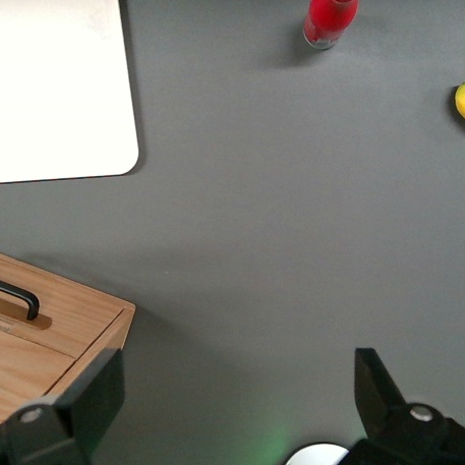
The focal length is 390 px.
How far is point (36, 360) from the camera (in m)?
0.45
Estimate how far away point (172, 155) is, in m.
0.57
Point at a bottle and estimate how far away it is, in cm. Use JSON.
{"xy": [334, 1], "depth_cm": 38.2}
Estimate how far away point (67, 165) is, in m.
0.58
